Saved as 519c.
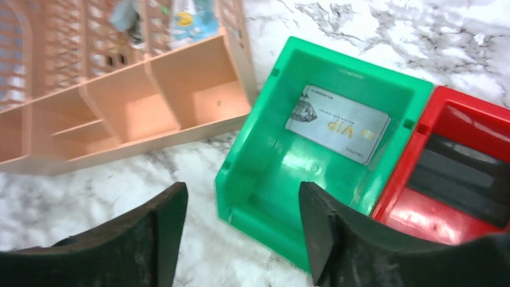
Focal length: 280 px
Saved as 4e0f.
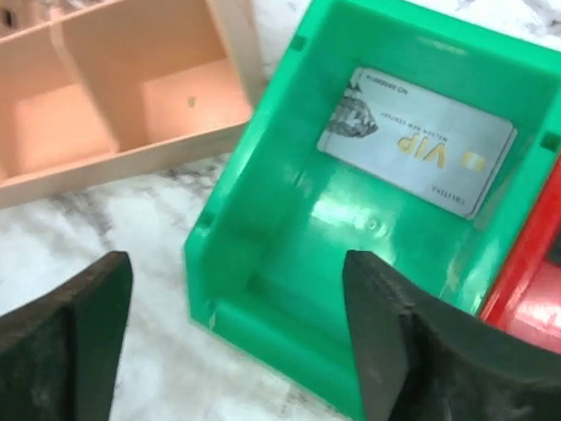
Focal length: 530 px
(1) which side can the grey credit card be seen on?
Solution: Right.
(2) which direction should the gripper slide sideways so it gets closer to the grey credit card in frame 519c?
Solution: Right.
